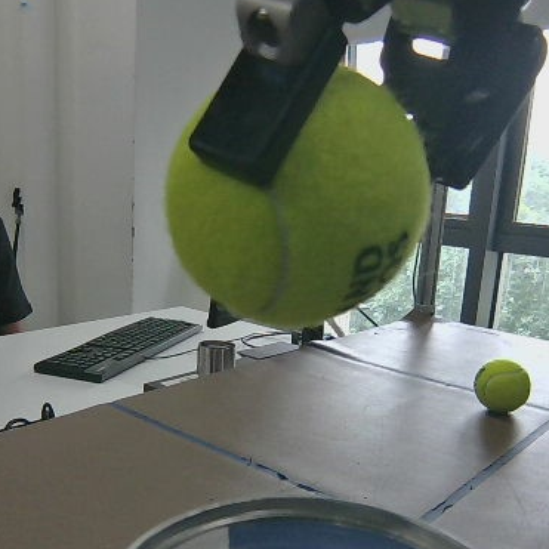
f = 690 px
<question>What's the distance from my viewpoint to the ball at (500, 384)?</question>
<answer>83.5 cm</answer>
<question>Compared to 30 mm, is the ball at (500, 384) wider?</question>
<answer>yes</answer>
